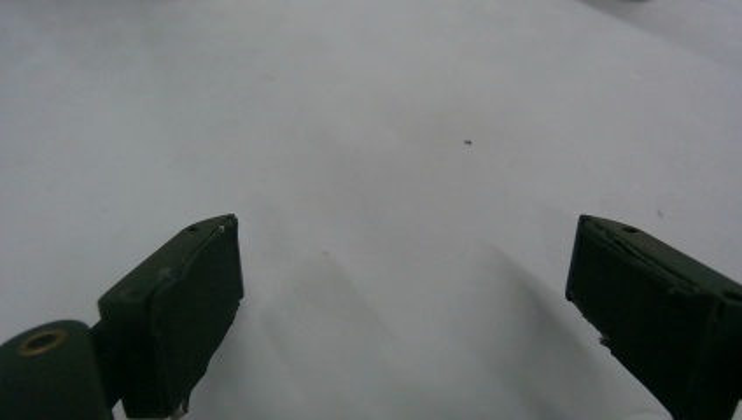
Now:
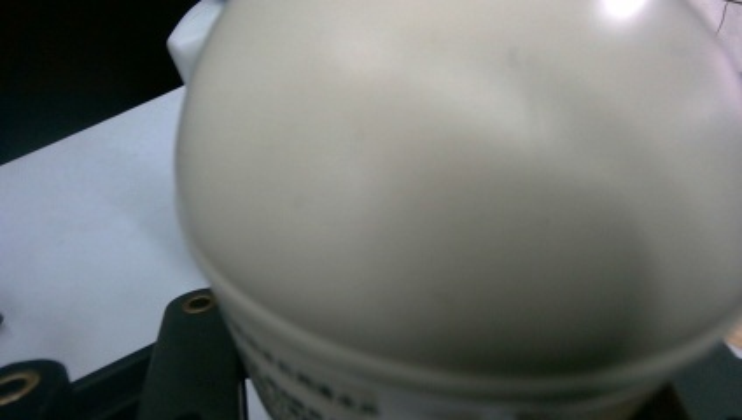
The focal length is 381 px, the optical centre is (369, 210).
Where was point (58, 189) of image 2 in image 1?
out of view
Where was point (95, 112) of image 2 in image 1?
out of view
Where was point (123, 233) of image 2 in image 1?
out of view
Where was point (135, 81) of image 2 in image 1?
out of view
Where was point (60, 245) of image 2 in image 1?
out of view
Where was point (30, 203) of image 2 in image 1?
out of view
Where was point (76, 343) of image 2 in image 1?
out of view
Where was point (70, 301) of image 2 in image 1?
out of view
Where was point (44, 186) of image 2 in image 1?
out of view
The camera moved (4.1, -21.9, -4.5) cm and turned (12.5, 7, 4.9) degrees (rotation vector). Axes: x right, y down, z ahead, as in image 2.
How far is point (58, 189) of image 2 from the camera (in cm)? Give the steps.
Same point in image 1: out of view, so can't triangulate
Estimated depth ≈ 39.0 cm
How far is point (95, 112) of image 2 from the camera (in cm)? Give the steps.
Same point in image 1: out of view, so can't triangulate
Estimated depth ≈ 49.8 cm
